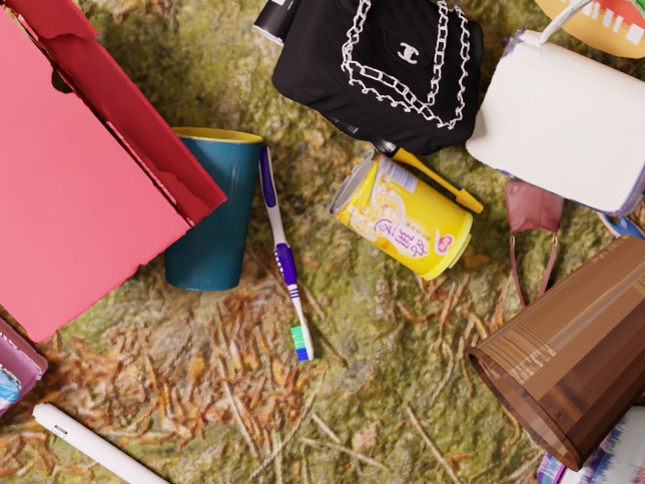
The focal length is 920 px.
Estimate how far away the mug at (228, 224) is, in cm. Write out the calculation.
Endpoints: (219, 129), (206, 292)
Real span ≈ 13.0 cm
Span in the image = √((219 - 206)² + (292 - 129)²) = 164 px
Distance = focal length · real span / span in the image = 920 · 13.0 / 164 = 72.9 cm
